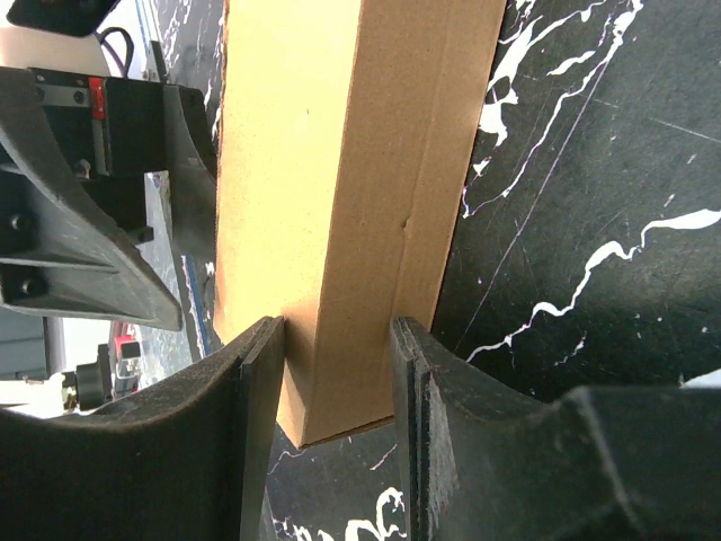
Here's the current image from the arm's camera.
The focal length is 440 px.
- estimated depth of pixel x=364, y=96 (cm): 11.3
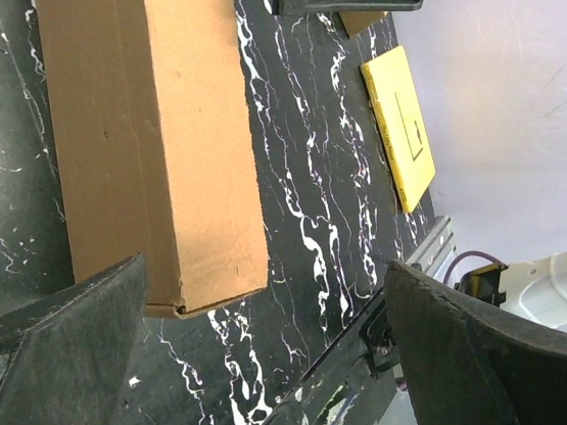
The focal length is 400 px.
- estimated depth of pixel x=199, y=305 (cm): 16.2
